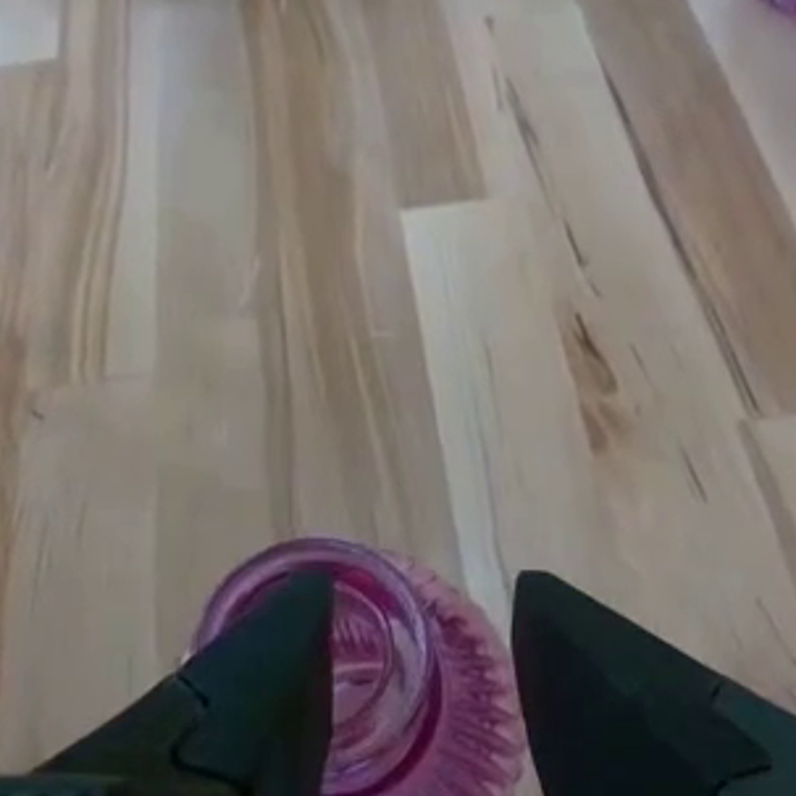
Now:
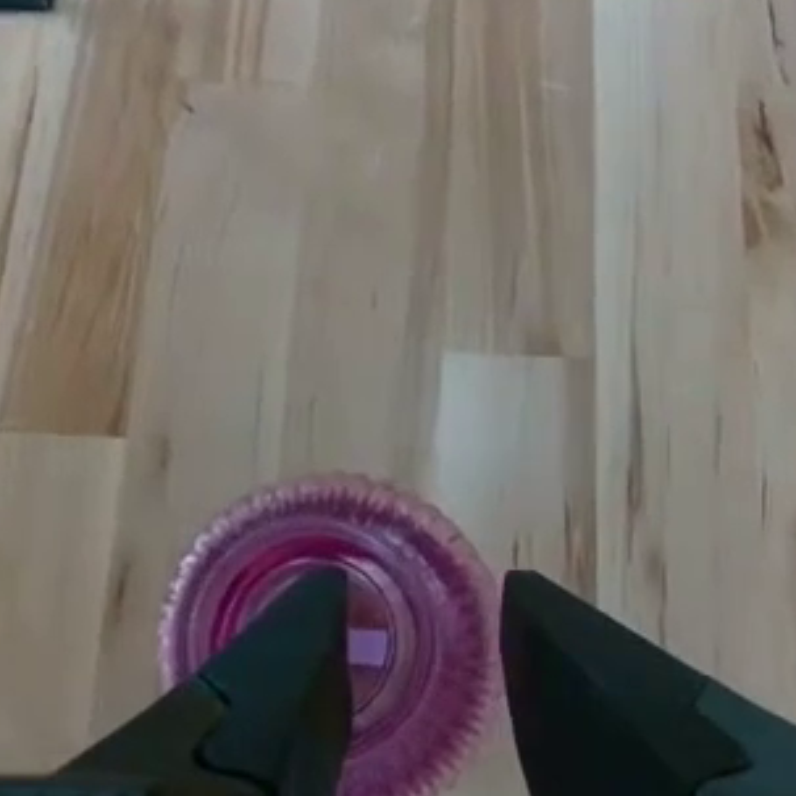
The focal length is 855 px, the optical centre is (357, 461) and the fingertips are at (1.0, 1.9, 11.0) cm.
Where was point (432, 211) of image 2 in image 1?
[282, 470]
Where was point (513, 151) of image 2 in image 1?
[353, 399]
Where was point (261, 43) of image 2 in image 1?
[104, 344]
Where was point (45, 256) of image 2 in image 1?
out of view
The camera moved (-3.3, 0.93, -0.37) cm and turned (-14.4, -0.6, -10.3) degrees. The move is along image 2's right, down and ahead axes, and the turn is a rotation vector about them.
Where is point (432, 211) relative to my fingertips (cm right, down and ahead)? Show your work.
Same point in image 1: (282, 470)
Lens distortion: small
Without the rotation = (282, 470) rotated by (14.4, 0.6, 10.3) degrees = (308, 239)
Shift in x = 308 − 432 = -124 px
Pixels from centre = 308 − 357 = -49 px
Depth = (focal length × move right − pixels from centre × move ahead) / shift = (855 × (-3.3) − (-49) × (-0.37)) / (-124) = (-2821.5 − 18.13) / (-124) = -2839.63 / (-124) = 22.9 cm
Right of the camera = (x − centre x) × depth / focal length = (432 − 357) × 22.9 / 855 = 2.0 cm
Down from the camera = (y − centre y) × depth / focal length = (211 − 461) × 22.9 / 855 = -6.7 cm
From the fingertips = (right, down, depth) − fingertips = (2.0, -6.7, 22.9) − (1.0, 1.9, 11.0) = (1.0, -8.6, 11.9) cm
Between the fingers? no
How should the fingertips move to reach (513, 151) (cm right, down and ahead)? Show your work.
Same point in image 1: (353, 399)
Lens distortion: small
Without the rotation = (353, 399) rotated by (14.4, 0.6, 10.3) degrees = (394, 176)
Shift in x = 394 − 513 = -119 px
Pixels from centre = 394 − 357 = 37 px
Depth = (focal length × move right − pixels from centre × move ahead) / shift = (855 × (-3.3) − 37 × (-0.37)) / (-119) = (-2821.5 − (-13.69)) / (-119) = -2807.81 / (-119) = 23.6 cm
Right of the camera = (x − centre x) × depth / focal length = (513 − 357) × 23.6 / 855 = 4.3 cm
Down from the camera = (y − centre y) × depth / focal length = (151 − 461) × 23.6 / 855 = -8.6 cm
From the fingertips = (right, down, depth) − fingertips = (4.3, -8.6, 23.6) − (1.0, 1.9, 11.0) = (3.3, -10.5, 12.6) cm
Between the fingers? no
